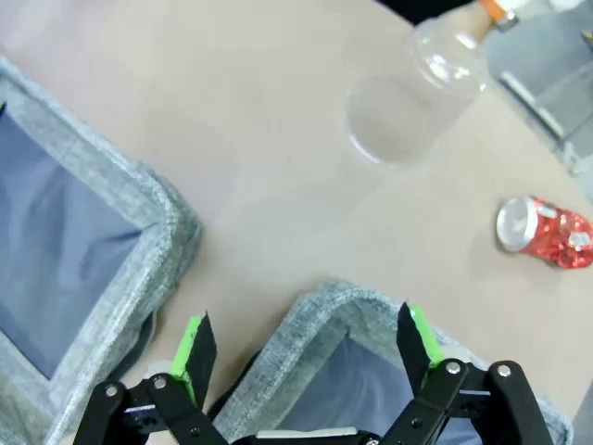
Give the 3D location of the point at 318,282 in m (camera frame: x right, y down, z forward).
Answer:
(0.018, 0.039, 0.251)

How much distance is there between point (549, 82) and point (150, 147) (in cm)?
188.1

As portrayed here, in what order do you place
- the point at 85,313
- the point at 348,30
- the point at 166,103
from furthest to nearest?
the point at 348,30 > the point at 166,103 > the point at 85,313

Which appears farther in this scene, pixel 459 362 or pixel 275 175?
pixel 275 175

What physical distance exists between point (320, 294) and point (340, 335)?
41mm

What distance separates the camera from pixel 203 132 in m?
0.254

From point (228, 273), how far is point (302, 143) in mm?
116

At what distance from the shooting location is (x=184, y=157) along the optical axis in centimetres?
24.9

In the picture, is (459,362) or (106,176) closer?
(459,362)

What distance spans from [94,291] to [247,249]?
0.123 meters

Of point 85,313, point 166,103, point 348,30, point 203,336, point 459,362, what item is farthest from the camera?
point 348,30

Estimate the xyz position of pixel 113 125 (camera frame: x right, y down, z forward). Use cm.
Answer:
(-14.9, -8.7, 24.4)

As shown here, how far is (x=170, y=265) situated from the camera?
0.591ft

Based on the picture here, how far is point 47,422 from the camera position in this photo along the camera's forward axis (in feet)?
0.594

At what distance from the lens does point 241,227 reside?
248 mm

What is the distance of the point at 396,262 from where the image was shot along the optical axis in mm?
261

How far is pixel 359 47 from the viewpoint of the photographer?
28.3cm

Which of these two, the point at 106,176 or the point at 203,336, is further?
the point at 106,176

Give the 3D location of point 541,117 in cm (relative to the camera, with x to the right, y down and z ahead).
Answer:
(138.0, -62.8, 144.1)

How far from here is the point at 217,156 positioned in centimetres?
25.3

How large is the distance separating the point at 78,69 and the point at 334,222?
10.81 inches

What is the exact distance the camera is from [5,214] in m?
0.216

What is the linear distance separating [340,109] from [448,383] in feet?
0.783
